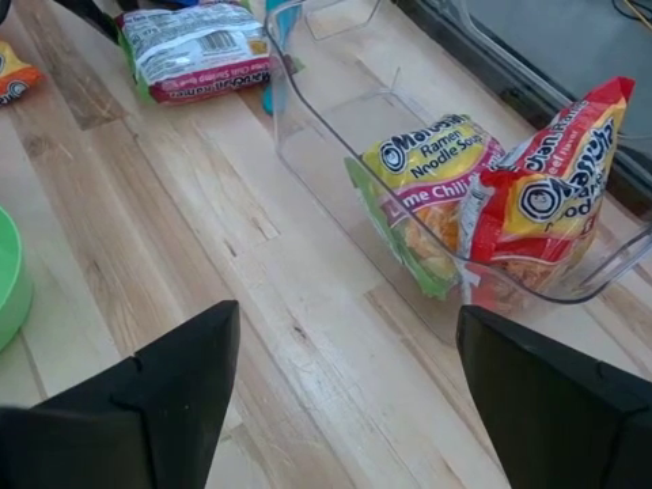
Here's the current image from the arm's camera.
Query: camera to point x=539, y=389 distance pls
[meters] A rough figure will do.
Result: Close to 0.08 m.
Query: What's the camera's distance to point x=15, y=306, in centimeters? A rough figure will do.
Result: 24 cm or so.
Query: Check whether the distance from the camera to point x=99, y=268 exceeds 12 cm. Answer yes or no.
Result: yes
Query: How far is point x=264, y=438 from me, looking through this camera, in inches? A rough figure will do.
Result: It's roughly 10 in from the lens.
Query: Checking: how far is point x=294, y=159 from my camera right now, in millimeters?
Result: It's roughly 361 mm from the lens.
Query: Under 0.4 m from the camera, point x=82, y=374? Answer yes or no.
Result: yes
